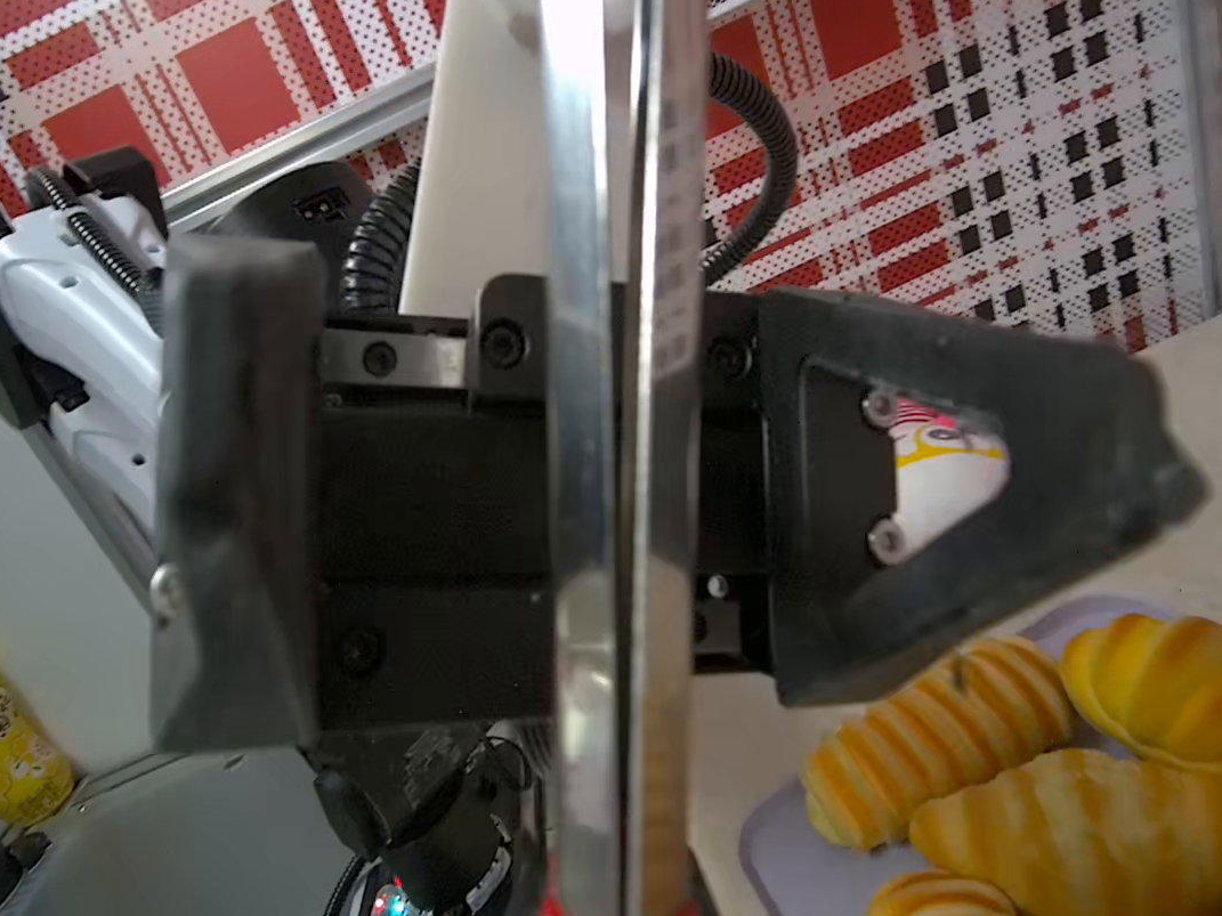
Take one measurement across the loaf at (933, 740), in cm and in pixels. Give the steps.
True size ≈ 14.2 cm
Opposite edges: (808, 815), (1056, 669)
Apparent size = sqrt((1056 - 808)^2 + (815 - 669)^2) = 288 px
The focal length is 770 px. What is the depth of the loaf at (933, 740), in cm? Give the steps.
Distance from the camera = focal length * true size / apparent size = 770 * 14.2 / 288 = 38.0 cm
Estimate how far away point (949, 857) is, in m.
0.337
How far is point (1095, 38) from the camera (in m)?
0.657
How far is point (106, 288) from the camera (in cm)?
30.4
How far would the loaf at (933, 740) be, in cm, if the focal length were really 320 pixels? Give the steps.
Distance from the camera = focal length * true size / apparent size = 320 * 14.2 / 288 = 15.8 cm
